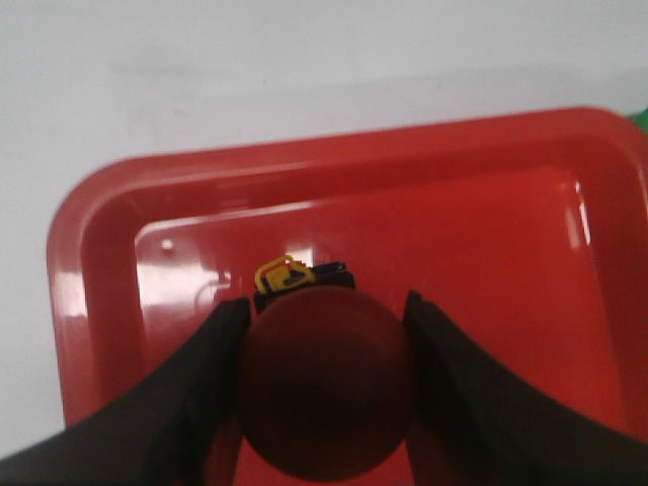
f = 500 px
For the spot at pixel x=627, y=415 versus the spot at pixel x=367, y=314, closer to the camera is the spot at pixel x=367, y=314.
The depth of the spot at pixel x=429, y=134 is two hundred eleven millimetres.
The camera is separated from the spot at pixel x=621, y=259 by two hundred thirty-four millimetres.
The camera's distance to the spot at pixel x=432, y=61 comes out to two hundred forty-six millimetres.
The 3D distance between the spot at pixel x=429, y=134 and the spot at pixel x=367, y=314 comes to one hundred twenty-eight millimetres.
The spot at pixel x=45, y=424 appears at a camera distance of two hundred eight millimetres.
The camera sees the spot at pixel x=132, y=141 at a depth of two hundred twenty-two millimetres.
